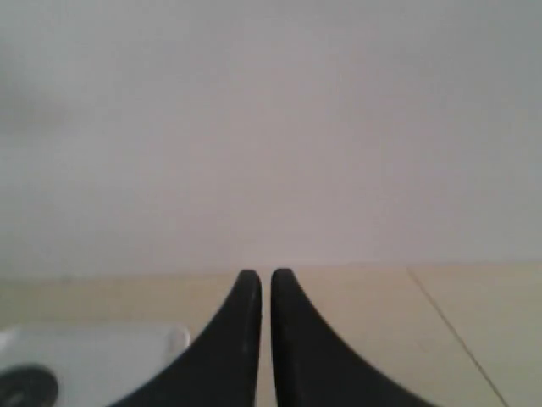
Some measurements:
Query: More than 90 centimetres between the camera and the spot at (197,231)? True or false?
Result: false
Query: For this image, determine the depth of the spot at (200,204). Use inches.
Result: Estimated at 25.2 inches.
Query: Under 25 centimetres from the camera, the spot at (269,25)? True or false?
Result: false
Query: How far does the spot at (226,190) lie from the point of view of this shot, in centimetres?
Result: I'd estimate 63.1 centimetres.
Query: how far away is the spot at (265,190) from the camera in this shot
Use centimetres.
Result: 63.7 centimetres from the camera.
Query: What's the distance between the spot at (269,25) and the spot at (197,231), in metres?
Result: About 0.327 metres apart.
